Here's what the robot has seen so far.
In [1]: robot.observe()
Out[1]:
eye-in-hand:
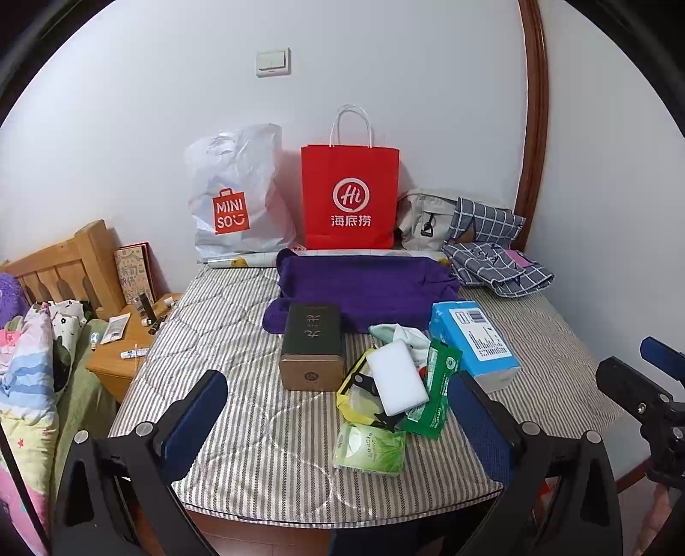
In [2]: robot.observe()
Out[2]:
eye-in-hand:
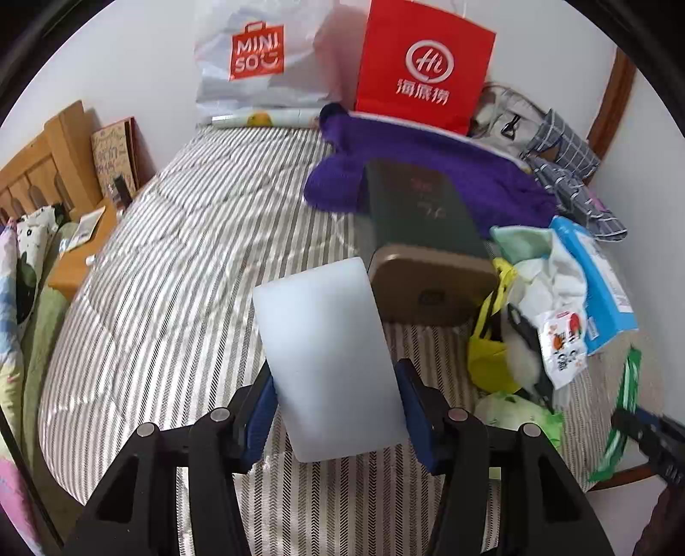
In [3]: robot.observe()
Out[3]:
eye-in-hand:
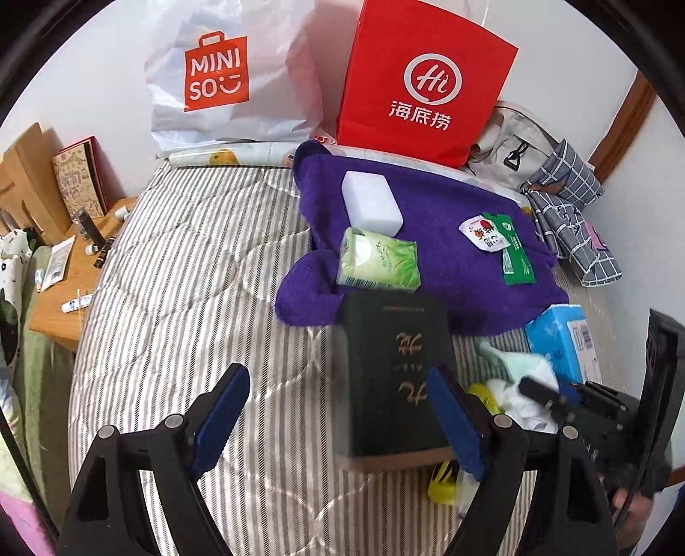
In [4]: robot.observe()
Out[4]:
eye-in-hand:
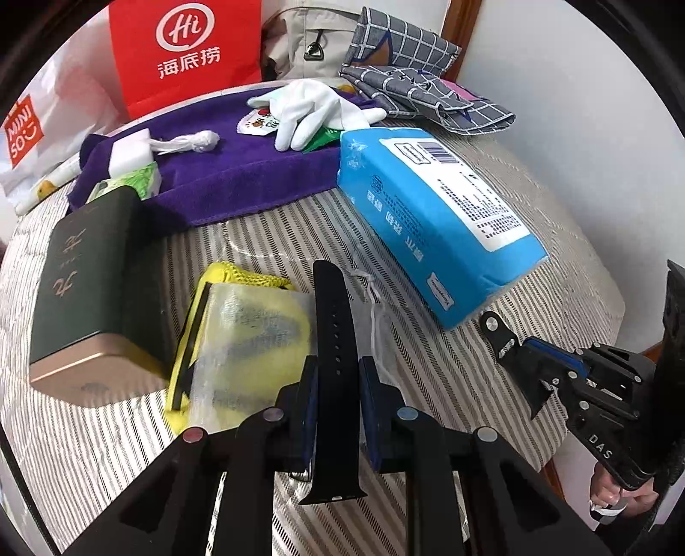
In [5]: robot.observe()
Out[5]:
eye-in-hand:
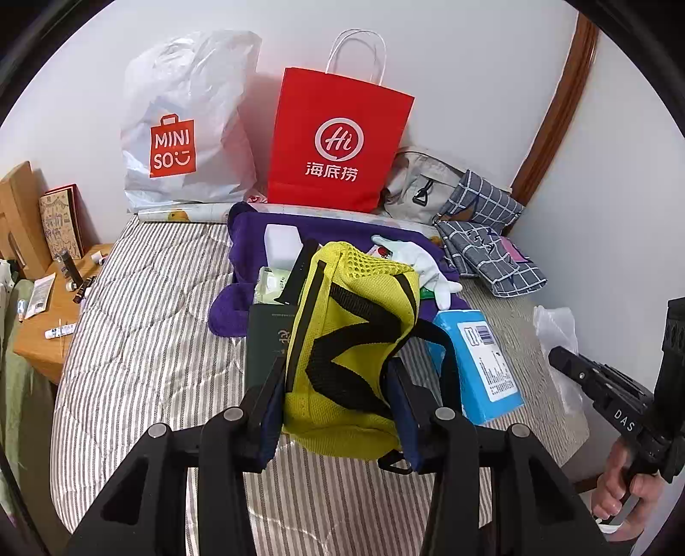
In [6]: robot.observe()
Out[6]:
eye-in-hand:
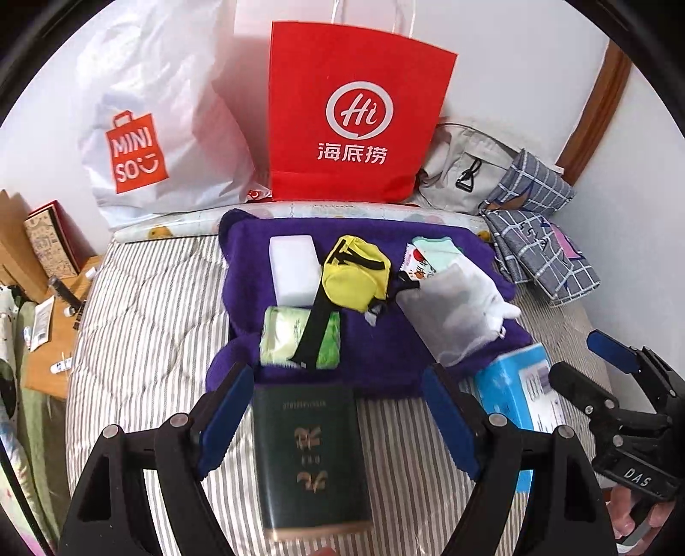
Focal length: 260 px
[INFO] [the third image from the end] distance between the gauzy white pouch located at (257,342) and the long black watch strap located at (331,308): 1.7 inches
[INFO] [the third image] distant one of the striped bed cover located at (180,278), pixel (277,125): Pixel (277,125)
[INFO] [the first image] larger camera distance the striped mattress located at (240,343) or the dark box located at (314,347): The striped mattress
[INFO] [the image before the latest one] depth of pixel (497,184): 20.2 inches
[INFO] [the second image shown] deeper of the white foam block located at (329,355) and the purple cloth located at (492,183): The purple cloth
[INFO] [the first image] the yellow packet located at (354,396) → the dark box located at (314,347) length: 3.1 inches
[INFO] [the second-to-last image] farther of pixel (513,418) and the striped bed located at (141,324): Pixel (513,418)
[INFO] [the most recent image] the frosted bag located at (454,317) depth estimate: 11.3 inches
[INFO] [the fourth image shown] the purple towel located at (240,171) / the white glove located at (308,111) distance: 4.4 inches
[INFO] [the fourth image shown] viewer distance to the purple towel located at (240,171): 6.5 inches
